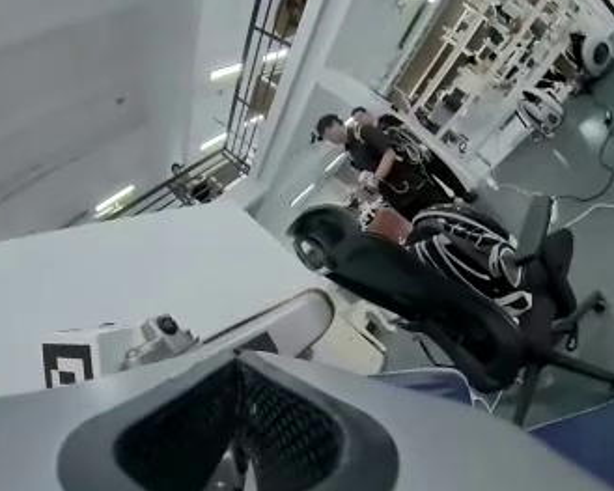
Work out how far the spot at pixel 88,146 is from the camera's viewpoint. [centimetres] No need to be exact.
I'd say 384 cm.
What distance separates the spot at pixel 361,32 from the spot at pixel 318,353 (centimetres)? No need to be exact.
Roughly 387 cm in a straight line.
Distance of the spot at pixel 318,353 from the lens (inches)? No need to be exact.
Estimated at 81 in.
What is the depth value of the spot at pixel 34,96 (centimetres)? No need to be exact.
The camera is 248 cm from the spot at pixel 34,96.
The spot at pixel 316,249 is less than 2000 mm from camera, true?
yep
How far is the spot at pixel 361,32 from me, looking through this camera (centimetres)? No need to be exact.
Depth: 323 cm.
